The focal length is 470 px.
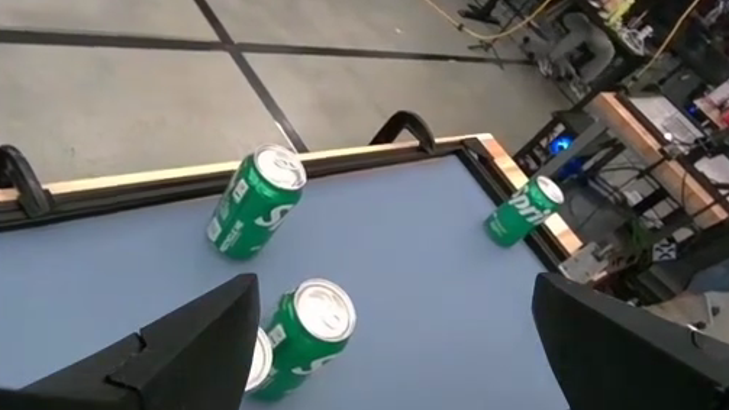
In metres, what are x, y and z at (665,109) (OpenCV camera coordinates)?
(1.359, -0.431, 2.134)

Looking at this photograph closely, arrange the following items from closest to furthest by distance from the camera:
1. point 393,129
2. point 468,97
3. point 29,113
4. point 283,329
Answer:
1. point 283,329
2. point 393,129
3. point 29,113
4. point 468,97

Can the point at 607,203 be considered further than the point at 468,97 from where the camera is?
No

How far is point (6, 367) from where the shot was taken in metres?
0.340

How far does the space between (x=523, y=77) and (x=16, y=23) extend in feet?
11.540

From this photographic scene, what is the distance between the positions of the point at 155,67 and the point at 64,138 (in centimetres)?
51.4

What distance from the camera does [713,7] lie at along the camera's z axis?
3.623 meters

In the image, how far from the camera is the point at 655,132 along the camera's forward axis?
5.883 ft

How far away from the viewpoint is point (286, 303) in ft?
1.240

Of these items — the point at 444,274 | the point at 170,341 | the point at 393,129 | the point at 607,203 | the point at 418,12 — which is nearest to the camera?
the point at 170,341

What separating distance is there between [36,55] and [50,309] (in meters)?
1.500

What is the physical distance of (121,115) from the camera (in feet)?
5.072

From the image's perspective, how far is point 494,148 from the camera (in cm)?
97.1

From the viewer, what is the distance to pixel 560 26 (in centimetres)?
389.1

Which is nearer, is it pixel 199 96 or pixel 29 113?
pixel 29 113

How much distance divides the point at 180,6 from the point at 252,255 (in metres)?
1.974

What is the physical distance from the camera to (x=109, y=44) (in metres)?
1.707

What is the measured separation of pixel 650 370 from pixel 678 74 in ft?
14.910

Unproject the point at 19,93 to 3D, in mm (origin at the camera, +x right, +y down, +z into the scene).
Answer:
(-1044, -337, 1386)

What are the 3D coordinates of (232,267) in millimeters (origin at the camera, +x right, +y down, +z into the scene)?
(-144, 68, 507)

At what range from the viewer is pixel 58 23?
1636 mm

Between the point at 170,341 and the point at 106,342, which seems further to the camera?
the point at 106,342

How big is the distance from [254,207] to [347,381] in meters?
0.212
